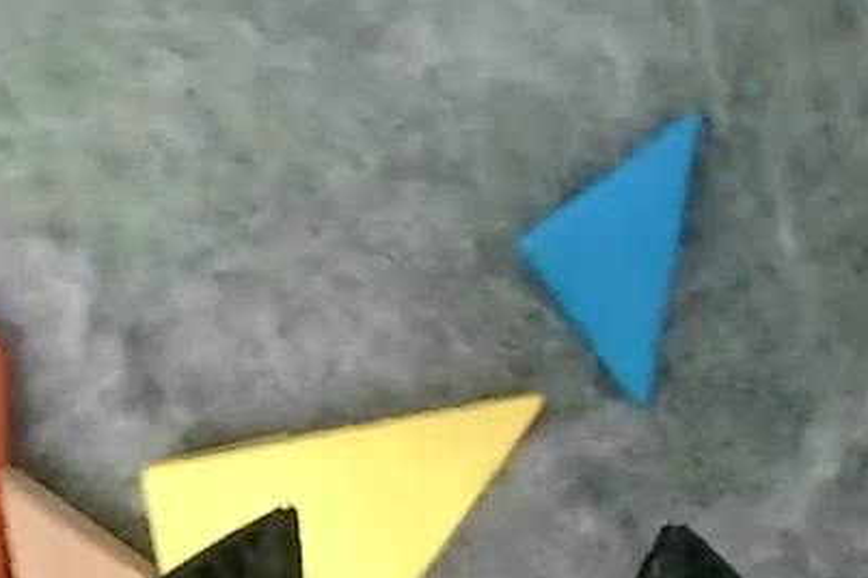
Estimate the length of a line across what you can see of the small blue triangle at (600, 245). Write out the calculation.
Physical span ≈ 2.4 cm
Edge pixels: (525, 232), (676, 260)
Span in the image = √((676 - 525)² + (260 - 232)²) = 154 px
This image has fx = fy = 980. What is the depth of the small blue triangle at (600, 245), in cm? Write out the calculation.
Distance from the camera = focal length · physical span / span in the image = 980 · 2.4 / 154 = 15.3 cm
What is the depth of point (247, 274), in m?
0.17
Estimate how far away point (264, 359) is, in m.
0.17
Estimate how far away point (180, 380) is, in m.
0.17
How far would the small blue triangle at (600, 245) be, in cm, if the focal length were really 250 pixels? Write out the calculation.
Distance from the camera = focal length · physical span / span in the image = 250 · 2.4 / 154 = 3.9 cm
